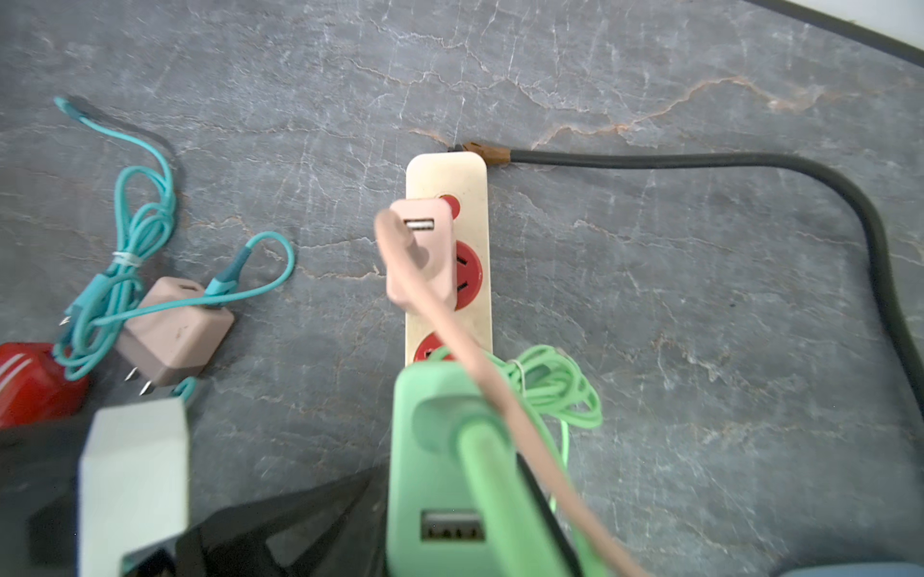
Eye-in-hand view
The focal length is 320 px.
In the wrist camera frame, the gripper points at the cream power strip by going up.
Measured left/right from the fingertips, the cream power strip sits 0.006 meters left.
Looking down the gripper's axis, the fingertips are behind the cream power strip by 0.127 meters.
